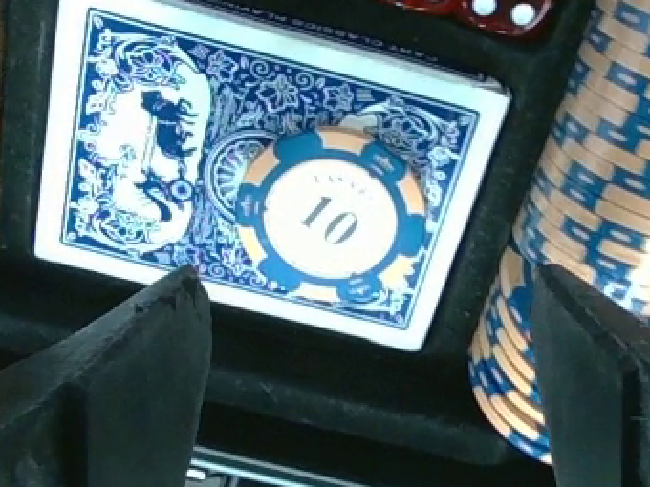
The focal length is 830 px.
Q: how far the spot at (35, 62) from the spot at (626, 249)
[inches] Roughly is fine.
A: 5 inches
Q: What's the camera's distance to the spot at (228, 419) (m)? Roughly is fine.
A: 0.18 meters
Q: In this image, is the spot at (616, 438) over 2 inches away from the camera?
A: yes
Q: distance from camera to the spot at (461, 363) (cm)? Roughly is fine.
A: 19 centimeters
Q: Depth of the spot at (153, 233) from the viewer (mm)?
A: 183 millimeters
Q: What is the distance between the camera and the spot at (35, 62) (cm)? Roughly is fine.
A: 17 centimeters
